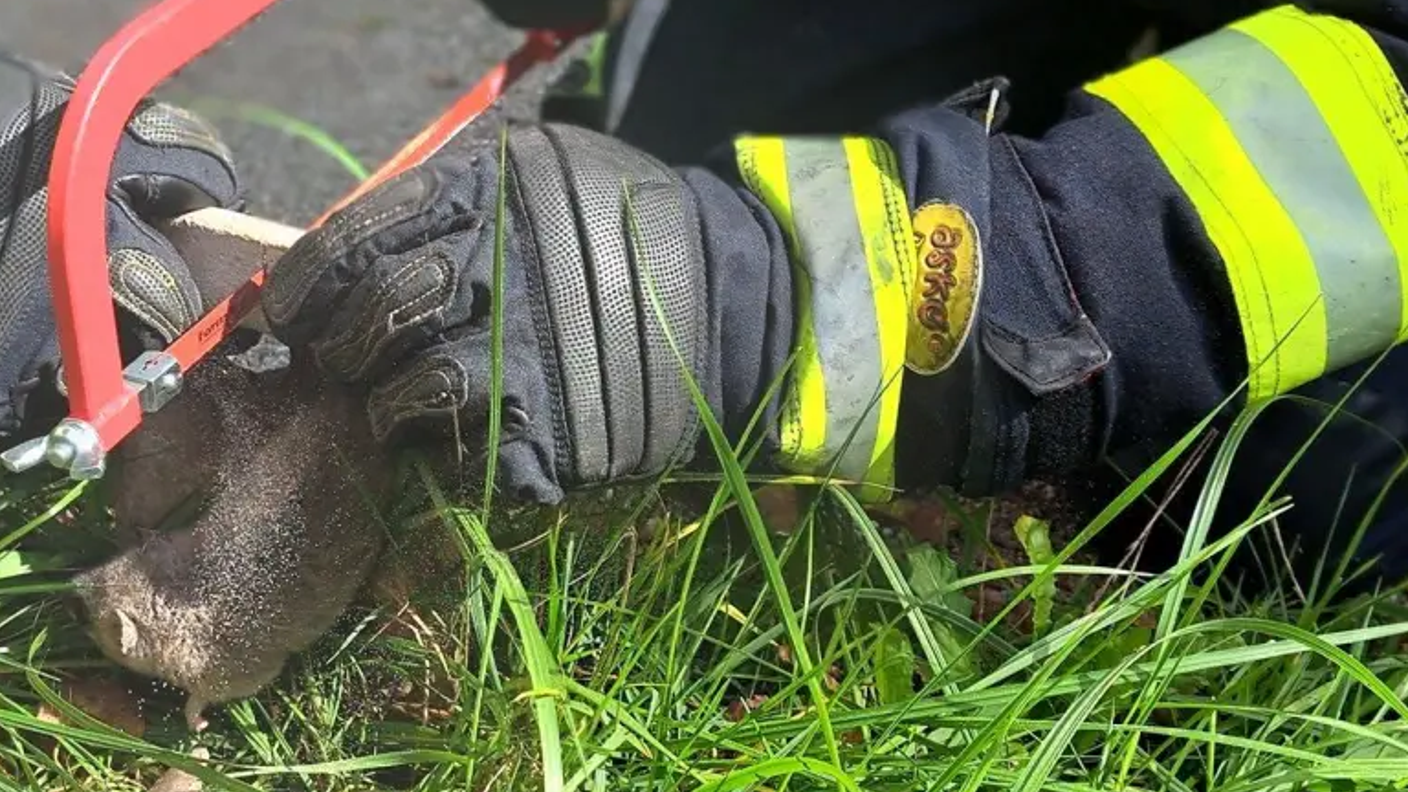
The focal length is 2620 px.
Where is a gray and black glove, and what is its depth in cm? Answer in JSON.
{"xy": [710, 308], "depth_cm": 76.5}
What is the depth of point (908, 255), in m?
0.777
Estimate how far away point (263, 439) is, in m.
0.781
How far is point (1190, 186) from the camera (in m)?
0.787
